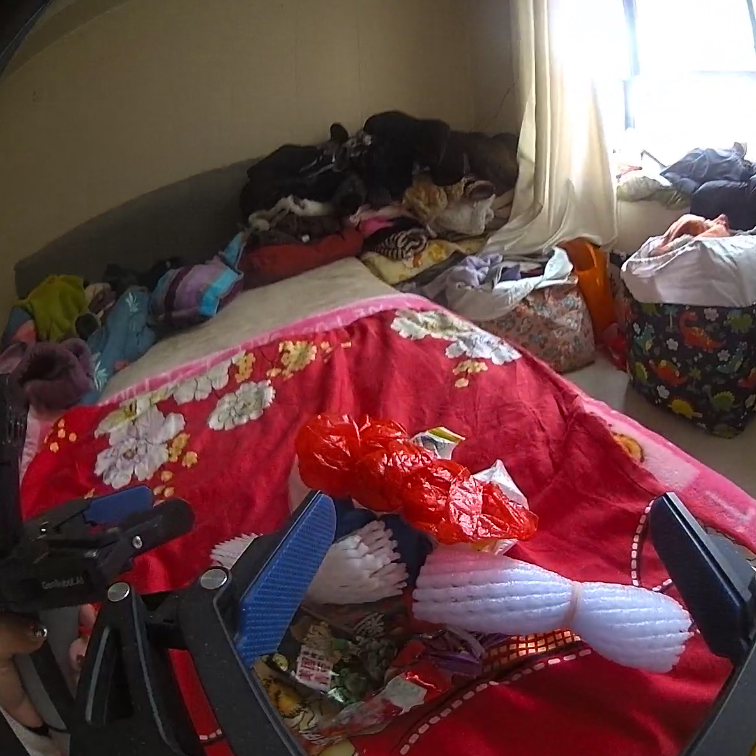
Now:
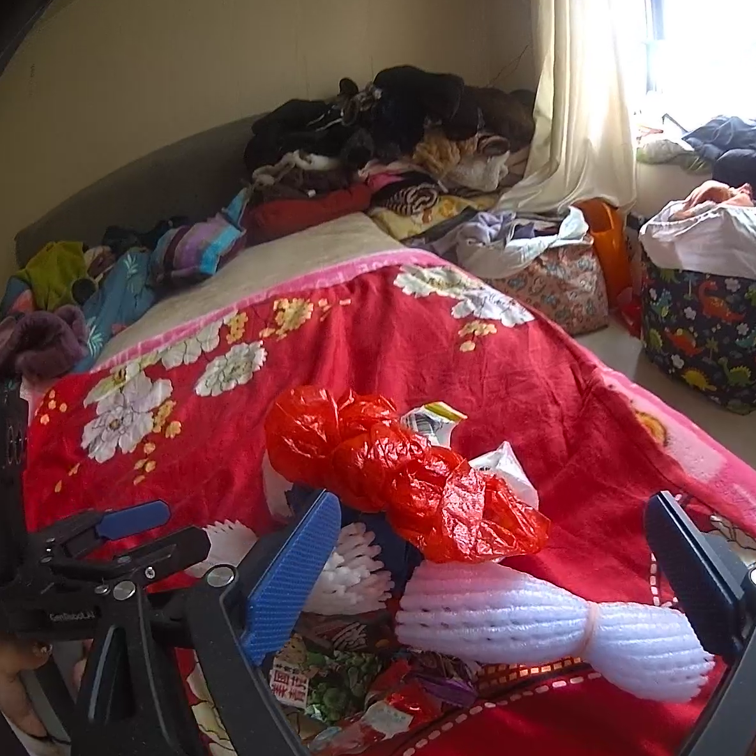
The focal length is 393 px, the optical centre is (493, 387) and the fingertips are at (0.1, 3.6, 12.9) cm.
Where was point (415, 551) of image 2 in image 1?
[427, 541]
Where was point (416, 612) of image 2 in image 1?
[429, 589]
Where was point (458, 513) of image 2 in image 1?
[462, 506]
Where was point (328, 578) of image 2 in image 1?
[355, 565]
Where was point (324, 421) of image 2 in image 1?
[347, 440]
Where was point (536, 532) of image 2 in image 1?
[525, 524]
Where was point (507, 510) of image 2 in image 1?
[501, 507]
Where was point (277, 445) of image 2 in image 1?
[307, 460]
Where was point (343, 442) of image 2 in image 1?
[365, 456]
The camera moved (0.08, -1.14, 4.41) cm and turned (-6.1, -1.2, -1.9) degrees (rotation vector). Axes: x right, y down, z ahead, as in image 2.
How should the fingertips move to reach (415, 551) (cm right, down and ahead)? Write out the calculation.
Match in image 1: (427, 541)
Lens distortion: small
Corrected for the turn = (427, 541) rotated by (6.1, 1.2, 1.9) degrees = (433, 492)
Parallax in y = 492 - 551 = -59 px
Pixels from centre = 492 - 387 = 105 px
Depth = (focal length * move down - pixels from centre * move ahead) / parallax = (393 * (-1.14) - 105 * 4.41) / (-59) = (-448.02 - 463.05) / (-59) = -911.07 / (-59) = 15.4 cm
Right of the camera: about -3.3 cm
Down from the camera: about 6.9 cm
From the fingertips = (right, down, depth) - fingertips = (-3.3, 6.9, 15.4) - (0.1, 3.6, 12.9) = (-3.4, 3.3, 2.5) cm
Between the fingers? no
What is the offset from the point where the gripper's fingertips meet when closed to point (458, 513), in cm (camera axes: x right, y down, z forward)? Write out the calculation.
Match in image 1: (462, 506)
Lens distortion: small
Corrected for the turn = (462, 506) rotated by (6.1, 1.2, 1.9) degrees = (468, 461)
Parallax in y = 461 - 513 = -52 px
Pixels from centre = 461 - 387 = 74 px
Depth = (focal length * move down - pixels from centre * move ahead) / parallax = (393 * (-1.14) - 74 * 4.41) / (-52) = (-448.02 - 326.34) / (-52) = -774.36 / (-52) = 14.9 cm
Right of the camera: about -1.4 cm
Down from the camera: about 5.0 cm
From the fingertips = (right, down, depth) - fingertips = (-1.4, 5.0, 14.9) - (0.1, 3.6, 12.9) = (-1.5, 1.4, 2.0) cm
Between the fingers? no
